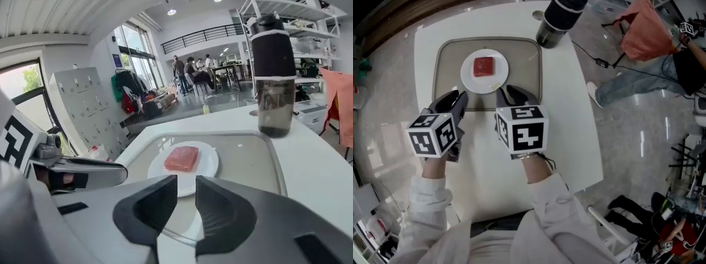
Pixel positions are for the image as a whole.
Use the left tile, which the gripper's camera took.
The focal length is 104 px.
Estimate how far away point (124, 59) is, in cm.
304.5
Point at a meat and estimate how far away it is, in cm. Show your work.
Pixel: (182, 157)
Edge pixels: (167, 157), (197, 160)
Size in the image = √((197 − 167)² + (160 − 157)²) = 30 px
Physical size ≈ 6.4 cm
Distance from the camera = focal length × physical size ÷ size in the image = 104 × 6.4 ÷ 30 = 22.2 cm
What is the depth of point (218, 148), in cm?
23.5
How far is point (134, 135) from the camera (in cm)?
234.1
